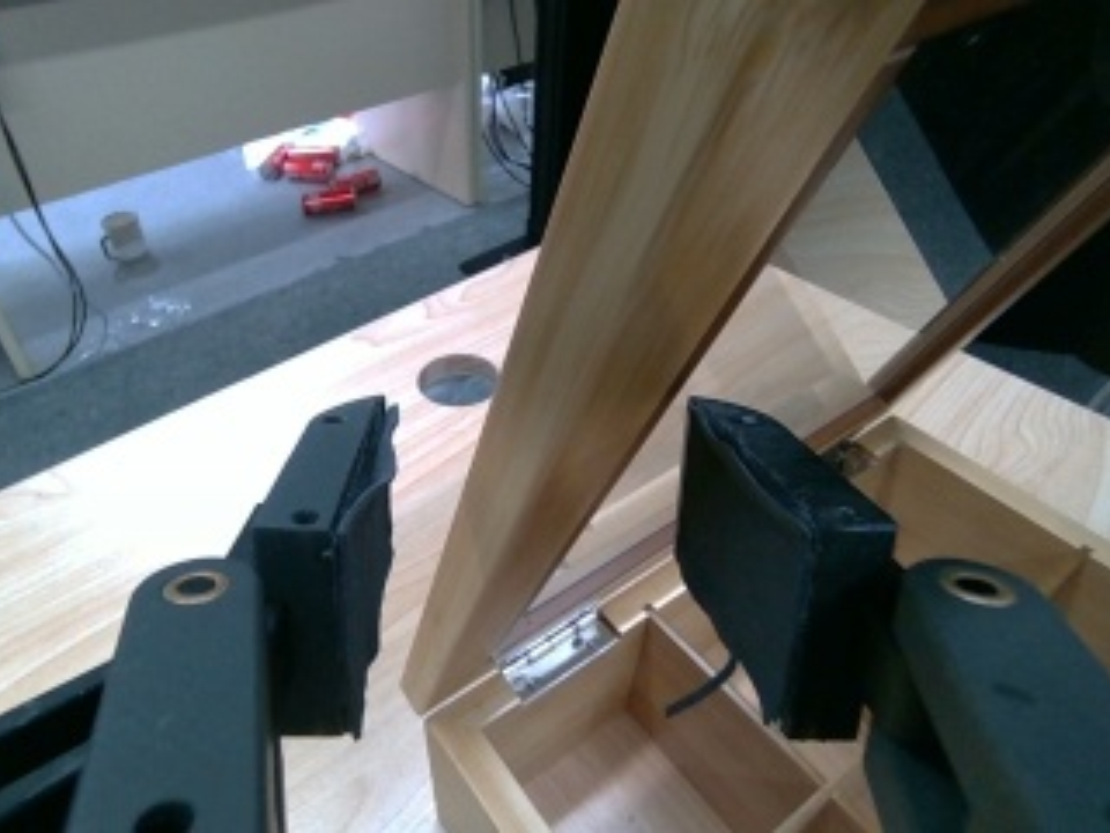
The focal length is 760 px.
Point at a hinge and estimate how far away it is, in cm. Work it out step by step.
Pixel: (560, 650)
Opposite edges: (509, 683), (602, 623)
Apparent span = √((602 - 509)² + (683 - 623)²) = 111 px
Real span ≈ 3.6 cm
Depth = focal length × real span / apparent span = 760 × 3.6 / 111 = 24.6 cm
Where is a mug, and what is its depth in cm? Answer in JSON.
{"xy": [123, 244], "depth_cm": 185.8}
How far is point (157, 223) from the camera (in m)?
2.016
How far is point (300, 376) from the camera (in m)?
0.459
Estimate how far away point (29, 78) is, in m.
1.255
